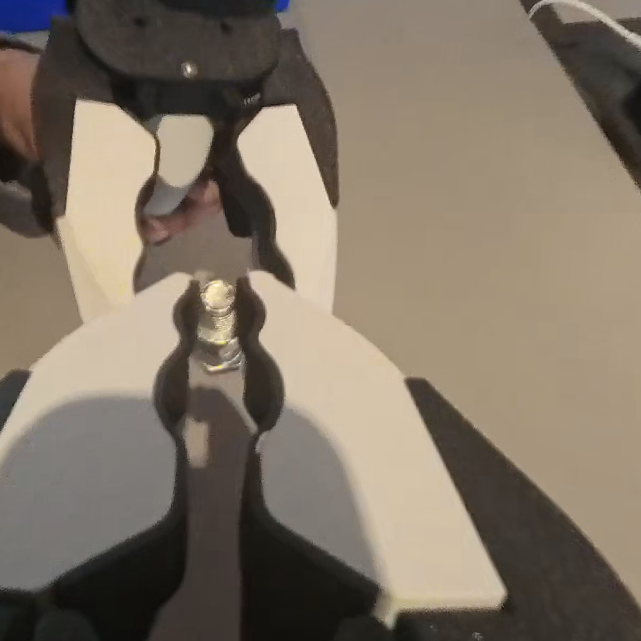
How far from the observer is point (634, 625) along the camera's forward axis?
6.8cm

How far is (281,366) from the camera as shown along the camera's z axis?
0.10m

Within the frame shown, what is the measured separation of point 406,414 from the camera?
0.300 feet

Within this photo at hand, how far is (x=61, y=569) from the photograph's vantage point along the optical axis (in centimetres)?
6.0

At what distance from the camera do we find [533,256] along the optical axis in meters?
0.38

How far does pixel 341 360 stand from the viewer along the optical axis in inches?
3.98

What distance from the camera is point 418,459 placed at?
83mm

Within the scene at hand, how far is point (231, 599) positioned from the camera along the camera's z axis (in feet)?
0.83
